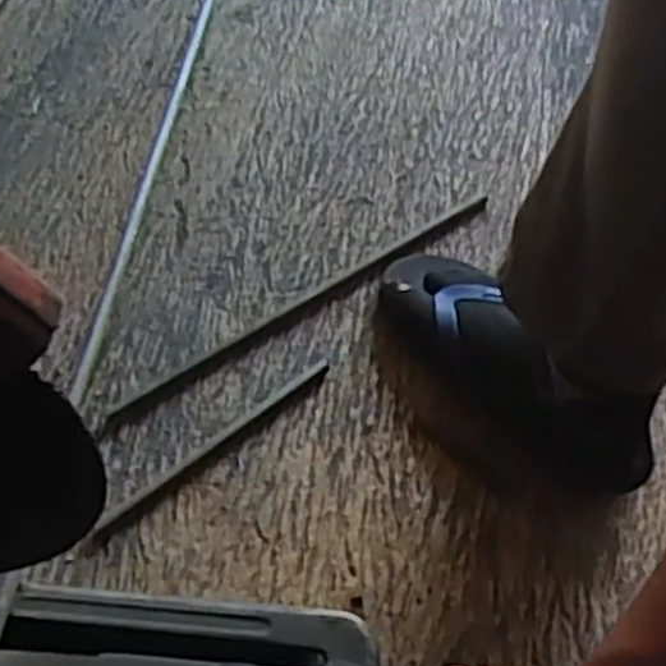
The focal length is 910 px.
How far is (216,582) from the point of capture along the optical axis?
2.113 feet

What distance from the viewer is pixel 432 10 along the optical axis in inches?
40.29

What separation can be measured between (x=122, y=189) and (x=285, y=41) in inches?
10.67

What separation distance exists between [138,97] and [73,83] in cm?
7.1

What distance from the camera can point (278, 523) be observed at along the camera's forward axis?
67.2 centimetres

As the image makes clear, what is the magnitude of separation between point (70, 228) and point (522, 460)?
1.447ft

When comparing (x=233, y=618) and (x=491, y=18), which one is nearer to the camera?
(x=233, y=618)

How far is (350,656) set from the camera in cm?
55.7

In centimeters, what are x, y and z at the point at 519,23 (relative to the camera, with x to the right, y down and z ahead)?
(20.8, -34.5, 101.5)

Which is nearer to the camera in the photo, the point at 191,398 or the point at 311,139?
the point at 191,398

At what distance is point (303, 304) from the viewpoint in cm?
77.8

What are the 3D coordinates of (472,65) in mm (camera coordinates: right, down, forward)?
(149, -286, 974)

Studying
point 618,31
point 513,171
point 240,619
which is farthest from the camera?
point 513,171

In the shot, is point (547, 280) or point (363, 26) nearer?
point (547, 280)

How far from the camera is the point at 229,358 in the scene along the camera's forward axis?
74.6cm

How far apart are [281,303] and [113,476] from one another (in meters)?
0.203

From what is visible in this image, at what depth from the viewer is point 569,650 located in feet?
2.082

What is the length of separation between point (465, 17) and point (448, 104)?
150mm

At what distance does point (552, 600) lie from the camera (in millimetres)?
655

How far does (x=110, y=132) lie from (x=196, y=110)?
0.290 feet

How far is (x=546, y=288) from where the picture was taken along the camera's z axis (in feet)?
2.019

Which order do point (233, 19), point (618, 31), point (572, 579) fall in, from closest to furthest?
1. point (618, 31)
2. point (572, 579)
3. point (233, 19)

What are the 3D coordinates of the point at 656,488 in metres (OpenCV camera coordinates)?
(0.247, 0.119, 0.707)
